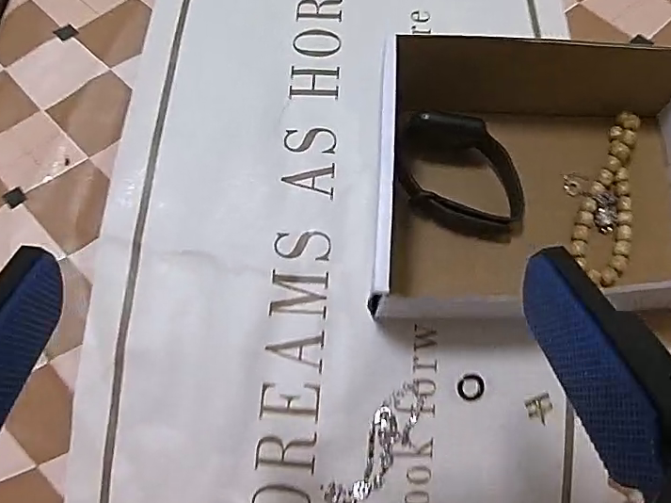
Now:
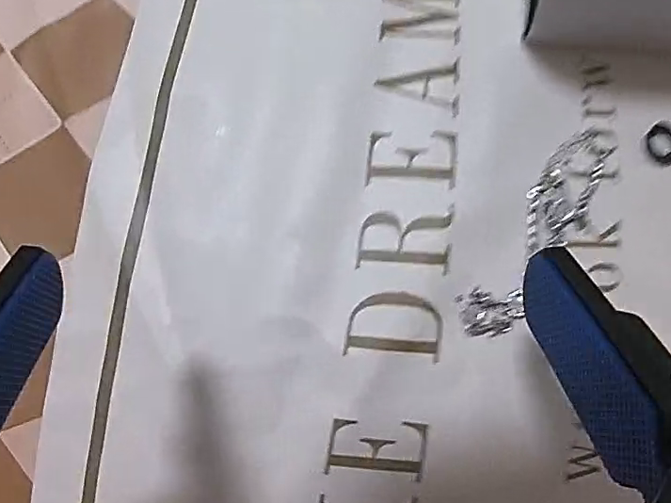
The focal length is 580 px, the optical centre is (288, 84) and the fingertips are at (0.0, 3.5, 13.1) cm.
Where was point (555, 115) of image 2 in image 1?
[392, 369]
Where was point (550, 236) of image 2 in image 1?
[382, 450]
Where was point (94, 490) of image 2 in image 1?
out of view
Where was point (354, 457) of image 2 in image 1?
out of view
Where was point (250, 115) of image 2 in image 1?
[180, 366]
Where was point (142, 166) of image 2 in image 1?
[110, 397]
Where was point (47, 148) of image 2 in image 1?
[39, 378]
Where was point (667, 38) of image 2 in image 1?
[480, 316]
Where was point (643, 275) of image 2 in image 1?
[448, 475]
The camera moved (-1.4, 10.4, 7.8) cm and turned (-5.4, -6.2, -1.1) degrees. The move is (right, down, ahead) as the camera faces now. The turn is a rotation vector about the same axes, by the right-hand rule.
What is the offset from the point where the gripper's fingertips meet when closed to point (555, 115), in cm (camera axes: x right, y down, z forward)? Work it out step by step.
Same point in image 1: (392, 369)
Lens distortion: too large to triangulate
Estimated depth ~ 17.7 cm
Right of the camera ~ 8.8 cm
Down from the camera ~ 1.0 cm
From the fingertips = (right, down, depth) - fingertips = (8.8, 1.0, 17.7) - (0.0, 3.5, 13.1) = (8.8, -2.5, 4.6) cm
Between the fingers? no
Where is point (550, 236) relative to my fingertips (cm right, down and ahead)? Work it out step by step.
Same point in image 1: (382, 450)
Lens distortion: too large to triangulate
Estimated depth ~ 16.0 cm
Right of the camera ~ 8.0 cm
Down from the camera ~ 4.6 cm
From the fingertips = (right, down, depth) - fingertips = (8.0, 4.6, 16.0) - (0.0, 3.5, 13.1) = (8.0, 1.1, 2.9) cm
Between the fingers? no
